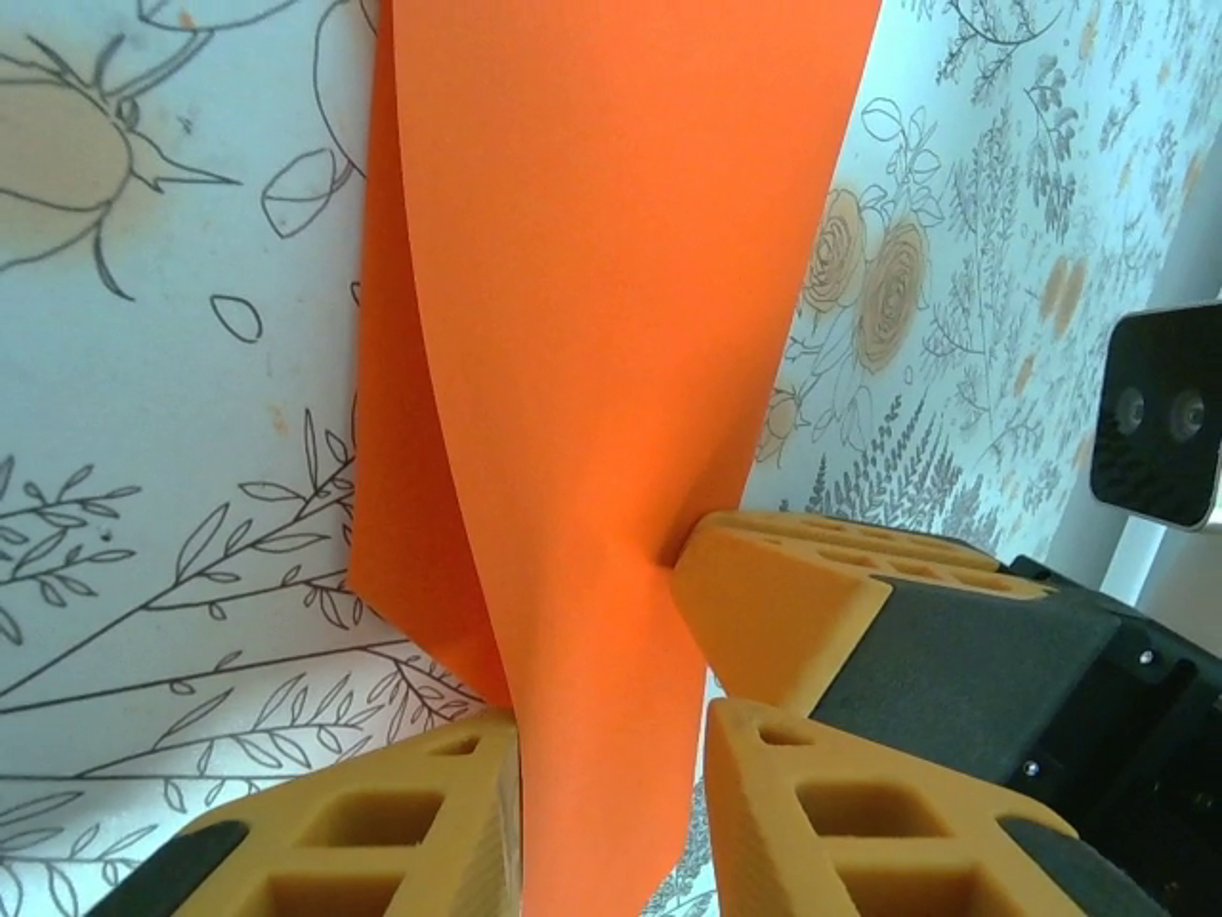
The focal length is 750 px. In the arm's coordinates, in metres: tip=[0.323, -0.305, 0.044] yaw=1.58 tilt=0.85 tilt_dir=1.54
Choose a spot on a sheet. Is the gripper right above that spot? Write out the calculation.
Sheet: at (611, 287)
Spot straight below the gripper: (456, 629)
Gap right in the image: about 0.034 m
Gap up in the image: about 0.045 m
Image right, in the arm's axes = (cos(yaw), sin(yaw)) = (cos(1.58), sin(1.58)) = (-0.009, 1.000)
Image up, in the arm's axes = (-sin(yaw), cos(yaw)) = (-1.000, -0.009)
Move = gap right * image right + gap up * image up = 0.034 * (-0.009, 1.000) + 0.045 * (-1.000, -0.009) = (-0.045, 0.034) m
Target = tip + move = (0.323, -0.305) + (-0.045, 0.034) = (0.278, -0.271) m
Distance to move = sqrt((-0.045)^2 + 0.034^2) = 0.056 m
Lined up (within 0.02 m)? 0.056 >= 0.02, so no
